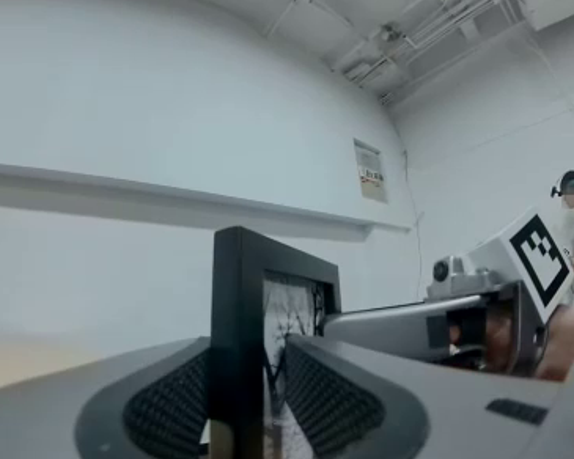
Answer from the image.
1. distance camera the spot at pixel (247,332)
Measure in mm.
~103 millimeters
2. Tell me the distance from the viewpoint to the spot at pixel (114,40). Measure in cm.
~86.2 centimeters
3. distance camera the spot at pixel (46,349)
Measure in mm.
~574 millimeters
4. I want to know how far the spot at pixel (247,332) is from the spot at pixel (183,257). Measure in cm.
~111.9 centimeters
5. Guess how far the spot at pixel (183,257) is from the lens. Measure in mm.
~1102 millimeters
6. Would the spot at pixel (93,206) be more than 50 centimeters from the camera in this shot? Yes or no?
yes
